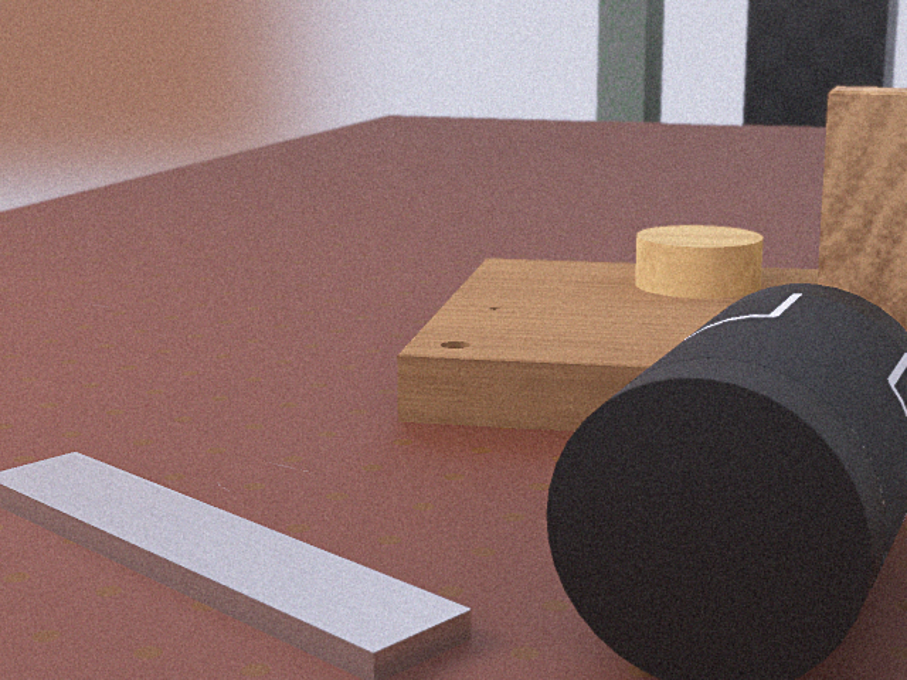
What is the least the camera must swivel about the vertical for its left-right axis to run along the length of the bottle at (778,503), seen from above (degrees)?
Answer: 65 deg
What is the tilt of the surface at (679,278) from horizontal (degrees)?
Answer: 90 deg
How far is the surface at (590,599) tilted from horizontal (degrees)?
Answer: 90 deg
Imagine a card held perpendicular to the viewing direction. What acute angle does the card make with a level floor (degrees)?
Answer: 76 deg
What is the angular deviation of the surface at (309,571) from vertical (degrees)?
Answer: 90 deg
